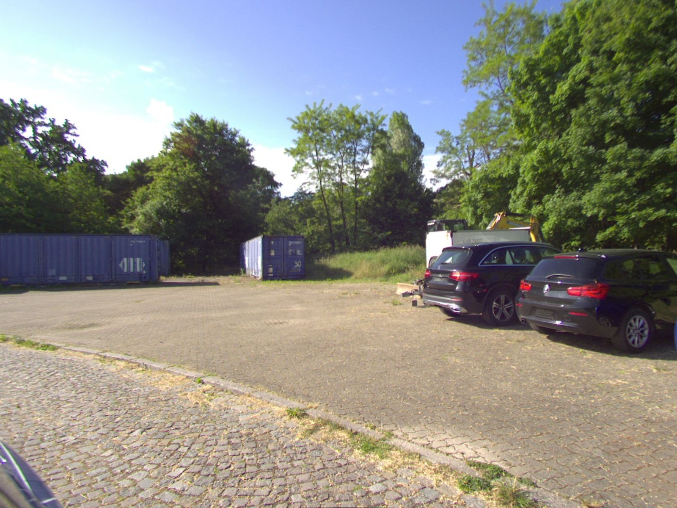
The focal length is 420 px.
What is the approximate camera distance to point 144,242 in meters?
22.5

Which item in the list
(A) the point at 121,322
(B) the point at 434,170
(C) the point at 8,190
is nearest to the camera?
(A) the point at 121,322

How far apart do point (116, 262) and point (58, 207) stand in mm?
29963

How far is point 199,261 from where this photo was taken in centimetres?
4477

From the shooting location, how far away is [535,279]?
662cm

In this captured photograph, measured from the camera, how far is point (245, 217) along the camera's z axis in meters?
39.9

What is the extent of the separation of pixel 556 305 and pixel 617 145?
15648 mm

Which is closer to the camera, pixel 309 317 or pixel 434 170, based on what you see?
pixel 309 317

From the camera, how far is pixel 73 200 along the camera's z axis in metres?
44.5

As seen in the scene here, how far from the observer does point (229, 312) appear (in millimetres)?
11160

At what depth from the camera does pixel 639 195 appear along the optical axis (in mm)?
16792

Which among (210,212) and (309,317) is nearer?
(309,317)

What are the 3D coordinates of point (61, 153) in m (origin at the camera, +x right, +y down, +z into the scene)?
(-45.85, -16.16, 71.15)

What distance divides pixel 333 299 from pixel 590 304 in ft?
28.0

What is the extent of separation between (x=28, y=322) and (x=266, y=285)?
10952 millimetres

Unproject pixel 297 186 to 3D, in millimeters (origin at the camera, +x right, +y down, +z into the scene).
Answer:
(-3839, -6168, 40062)

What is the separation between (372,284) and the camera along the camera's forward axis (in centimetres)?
1918

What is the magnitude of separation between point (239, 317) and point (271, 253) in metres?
14.2

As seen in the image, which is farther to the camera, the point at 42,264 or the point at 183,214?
the point at 183,214

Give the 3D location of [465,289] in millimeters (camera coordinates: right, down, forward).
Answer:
(2364, 645, 7795)

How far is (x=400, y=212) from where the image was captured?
38558mm

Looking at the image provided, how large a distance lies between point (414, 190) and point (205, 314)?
32.0 metres

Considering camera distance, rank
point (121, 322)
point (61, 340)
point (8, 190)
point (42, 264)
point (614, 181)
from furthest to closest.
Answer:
point (8, 190)
point (42, 264)
point (614, 181)
point (121, 322)
point (61, 340)
